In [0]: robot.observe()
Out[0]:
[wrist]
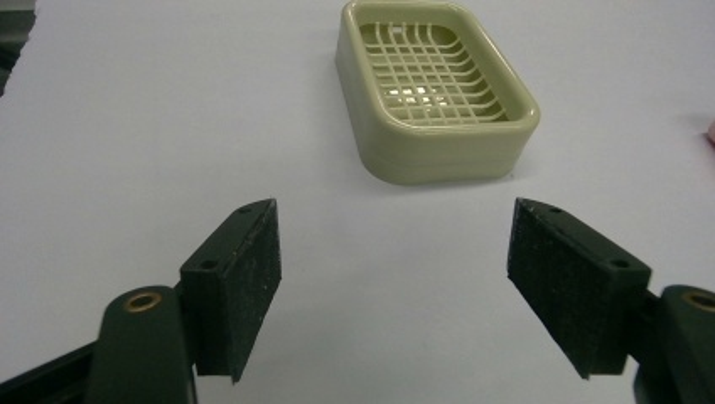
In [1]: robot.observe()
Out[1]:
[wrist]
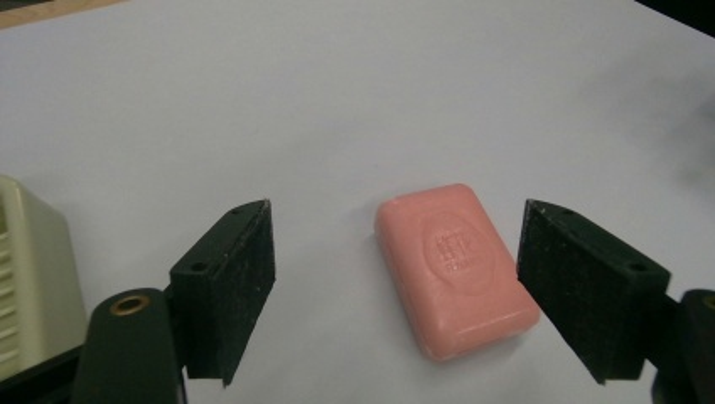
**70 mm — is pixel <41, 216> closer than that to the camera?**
No.

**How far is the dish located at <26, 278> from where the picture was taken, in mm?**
Roughly 143 mm.

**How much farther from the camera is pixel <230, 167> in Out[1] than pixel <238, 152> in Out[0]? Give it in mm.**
37 mm.

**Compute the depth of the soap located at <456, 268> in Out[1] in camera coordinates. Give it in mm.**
Roughly 162 mm.

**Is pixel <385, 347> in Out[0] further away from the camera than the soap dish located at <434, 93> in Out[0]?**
No.

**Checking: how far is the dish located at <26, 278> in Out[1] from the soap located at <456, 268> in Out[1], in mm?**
Roughly 175 mm.

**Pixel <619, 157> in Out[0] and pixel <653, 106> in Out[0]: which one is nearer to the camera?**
Pixel <619, 157> in Out[0].

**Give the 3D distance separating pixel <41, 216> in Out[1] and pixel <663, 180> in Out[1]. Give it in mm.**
Roughly 356 mm.

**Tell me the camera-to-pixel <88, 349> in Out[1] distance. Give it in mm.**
Roughly 55 mm.

